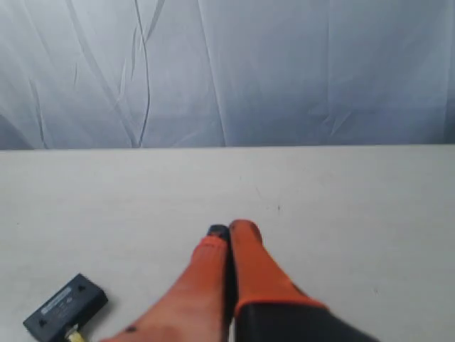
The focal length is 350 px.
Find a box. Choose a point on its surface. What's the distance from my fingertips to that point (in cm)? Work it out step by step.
Where the fingertips would meet: at (231, 254), depth ≈ 12.0 cm
Box: at (66, 307), depth ≈ 44.1 cm
Forward = object depth - fingertip depth = 44.1 - 12.0 = 32.1 cm
Right of the fingertips ≈ -20.1 cm
Down from the fingertips ≈ 15.4 cm
Total distance = sqrt(forward^2 + right^2 + down^2) = sqrt(32.1^2 + (-20.1)^2 + 15.4^2) = 40.9 cm
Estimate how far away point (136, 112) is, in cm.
89.9
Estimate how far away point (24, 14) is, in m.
0.804
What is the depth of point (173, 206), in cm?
60.8
